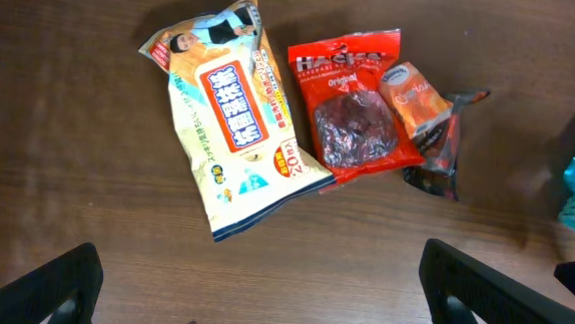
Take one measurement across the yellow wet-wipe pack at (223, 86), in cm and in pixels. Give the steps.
Actual span ≈ 20.4 cm
Endpoints: (195, 18), (274, 210)
Apparent span = √((274 − 195)² + (210 − 18)²) = 208 px
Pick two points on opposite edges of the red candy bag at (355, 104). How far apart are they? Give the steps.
Actual span ≈ 14.2 cm
Endpoints: (342, 36), (369, 172)
Apparent span = √((369 − 342)² + (172 − 36)²) = 139 px
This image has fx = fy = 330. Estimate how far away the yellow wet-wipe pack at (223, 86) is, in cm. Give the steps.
Depth = focal length × actual span / apparent span = 330 × 20.4 / 208 = 32.4 cm
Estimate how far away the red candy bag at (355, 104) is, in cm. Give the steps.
Depth = focal length × actual span / apparent span = 330 × 14.2 / 139 = 33.7 cm
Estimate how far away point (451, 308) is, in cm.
8.2
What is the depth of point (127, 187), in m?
0.341
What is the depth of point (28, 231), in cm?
32.8
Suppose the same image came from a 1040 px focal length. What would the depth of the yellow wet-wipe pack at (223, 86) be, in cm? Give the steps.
Depth = focal length × actual span / apparent span = 1040 × 20.4 / 208 = 102.0 cm
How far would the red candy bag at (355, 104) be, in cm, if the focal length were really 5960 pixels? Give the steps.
Depth = focal length × actual span / apparent span = 5960 × 14.2 / 139 = 608.9 cm
